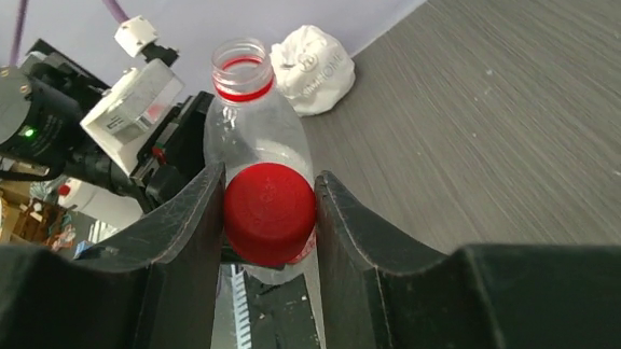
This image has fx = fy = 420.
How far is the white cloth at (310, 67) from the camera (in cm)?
72.7
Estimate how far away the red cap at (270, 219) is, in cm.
13.2
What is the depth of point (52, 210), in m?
3.37
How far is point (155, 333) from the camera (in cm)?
6.4
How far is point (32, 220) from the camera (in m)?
3.21
